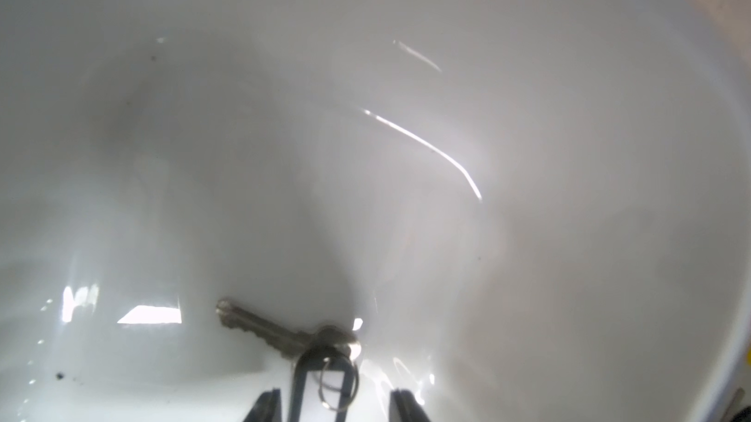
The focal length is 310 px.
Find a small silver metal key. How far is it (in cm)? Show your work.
Location: (291, 343)
Edge pixels: (220, 319), (351, 352)
Apparent span = sqrt((351 - 220)^2 + (352 - 319)^2) = 135 px
Actual span: about 4.8 cm
Distance = focal length * actual span / apparent span = 310 * 4.8 / 135 = 11.0 cm
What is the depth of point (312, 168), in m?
0.097
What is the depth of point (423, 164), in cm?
10.5
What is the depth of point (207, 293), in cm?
9.9
